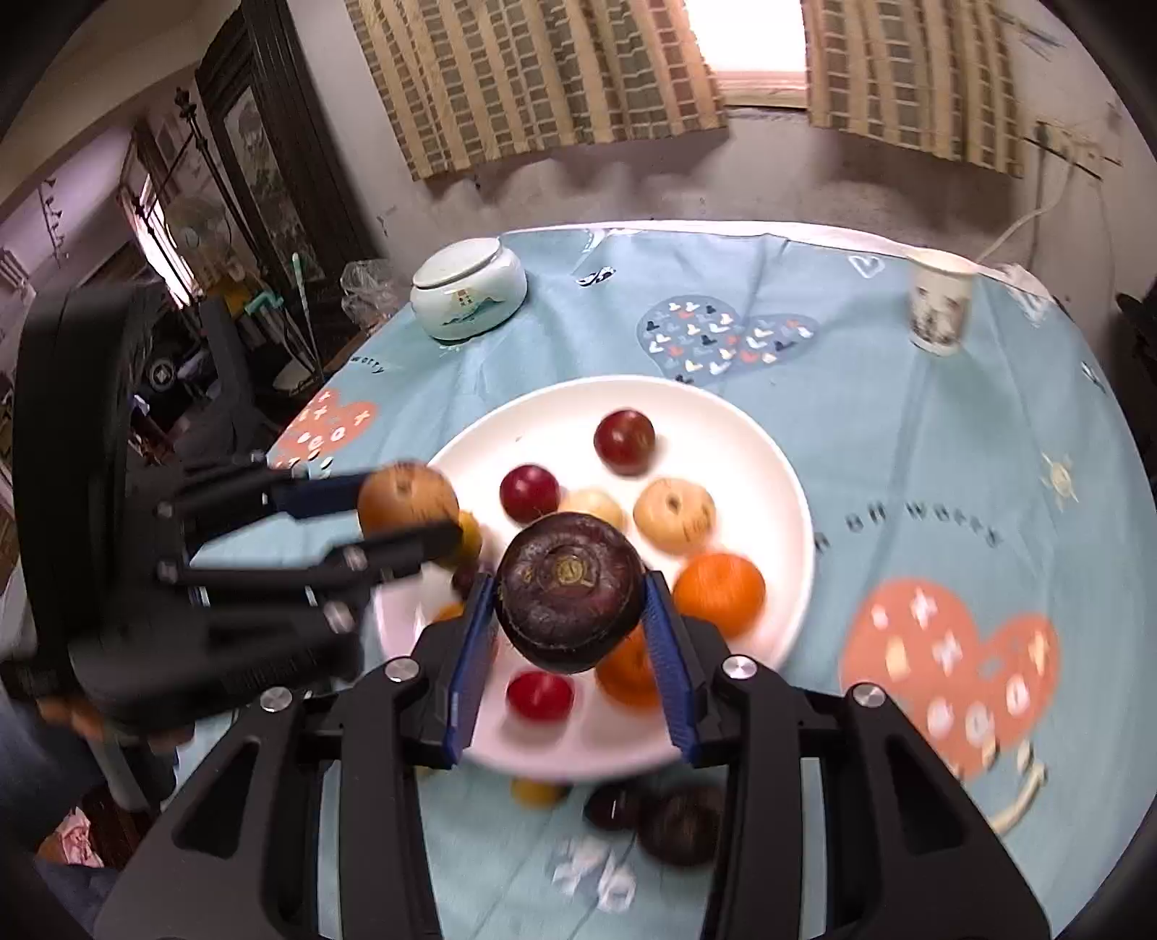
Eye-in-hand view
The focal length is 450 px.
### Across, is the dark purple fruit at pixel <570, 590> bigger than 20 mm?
yep

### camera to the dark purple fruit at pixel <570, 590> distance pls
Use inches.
4 in or so.

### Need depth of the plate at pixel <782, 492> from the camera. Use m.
Approximately 0.22 m.

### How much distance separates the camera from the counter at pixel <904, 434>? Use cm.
Its depth is about 25 cm.

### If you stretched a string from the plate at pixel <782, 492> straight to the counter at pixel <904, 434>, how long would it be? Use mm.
Best guess: 129 mm.

